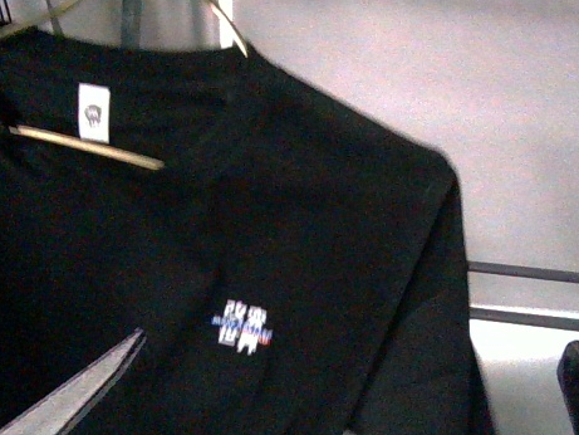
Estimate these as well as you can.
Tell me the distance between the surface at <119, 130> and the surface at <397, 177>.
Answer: 0.164 meters.
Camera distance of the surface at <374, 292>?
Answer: 0.296 meters.
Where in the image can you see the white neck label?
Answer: <94, 112>
